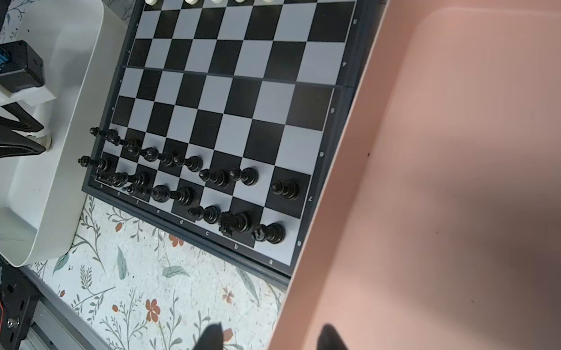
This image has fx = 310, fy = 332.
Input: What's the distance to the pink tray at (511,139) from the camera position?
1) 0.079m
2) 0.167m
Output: 2
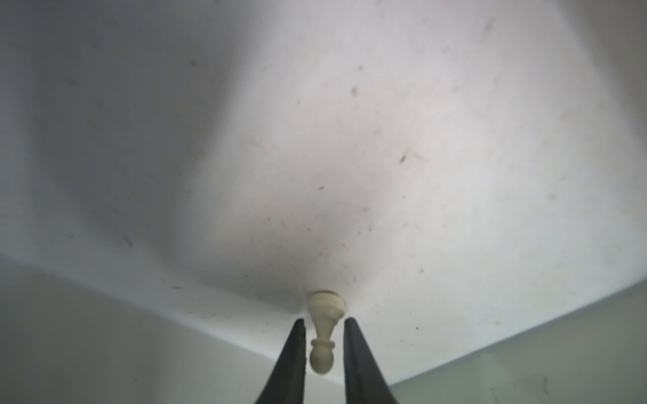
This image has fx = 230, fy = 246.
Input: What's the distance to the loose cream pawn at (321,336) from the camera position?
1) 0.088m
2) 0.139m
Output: 1
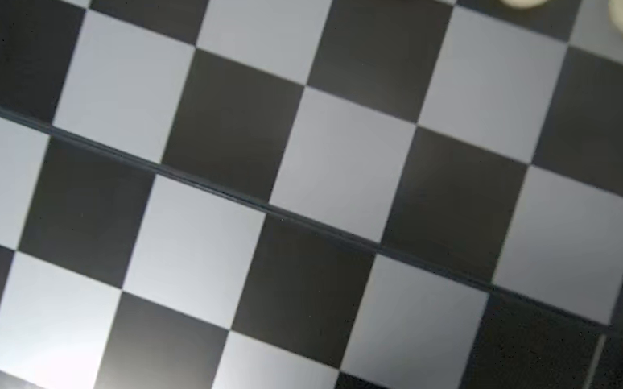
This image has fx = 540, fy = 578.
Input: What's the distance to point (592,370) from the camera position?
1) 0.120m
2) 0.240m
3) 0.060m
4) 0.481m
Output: 1
